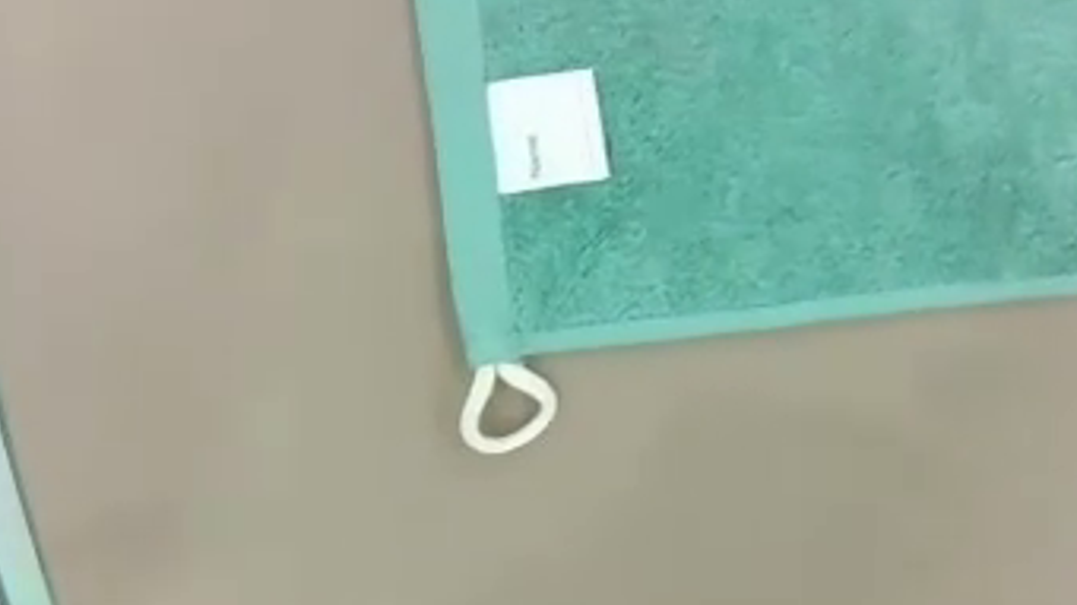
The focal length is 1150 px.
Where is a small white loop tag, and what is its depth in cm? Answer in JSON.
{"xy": [489, 378], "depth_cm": 34.2}
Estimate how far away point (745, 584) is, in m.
0.373
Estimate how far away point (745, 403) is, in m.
0.355
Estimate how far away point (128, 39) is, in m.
0.306
